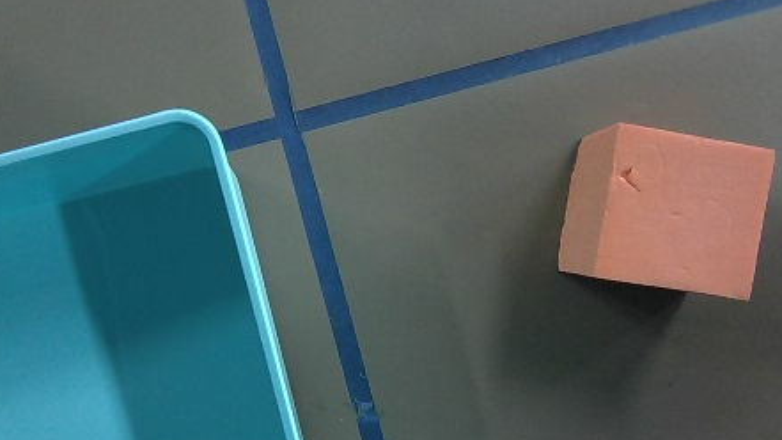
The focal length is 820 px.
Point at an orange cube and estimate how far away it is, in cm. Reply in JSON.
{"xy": [665, 208], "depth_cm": 31.9}
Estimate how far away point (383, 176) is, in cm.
37.4
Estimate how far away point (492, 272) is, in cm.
37.7
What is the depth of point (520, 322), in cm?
37.8
